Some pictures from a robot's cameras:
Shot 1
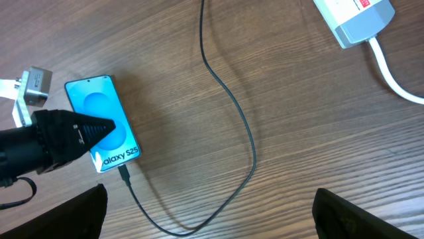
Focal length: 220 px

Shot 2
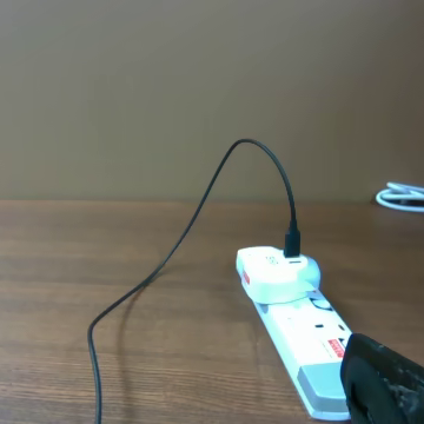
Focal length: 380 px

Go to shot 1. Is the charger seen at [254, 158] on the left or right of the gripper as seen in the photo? Right.
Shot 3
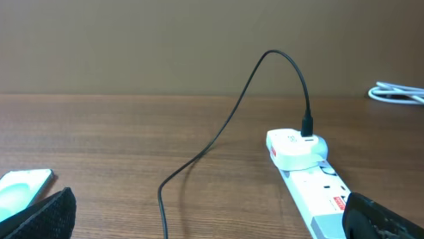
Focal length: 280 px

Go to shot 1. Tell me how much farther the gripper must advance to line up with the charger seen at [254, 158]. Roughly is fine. About 20 cm.
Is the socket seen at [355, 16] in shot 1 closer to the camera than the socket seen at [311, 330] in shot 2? Yes.
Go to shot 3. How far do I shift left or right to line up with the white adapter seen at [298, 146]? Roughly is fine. 11 cm to the right.
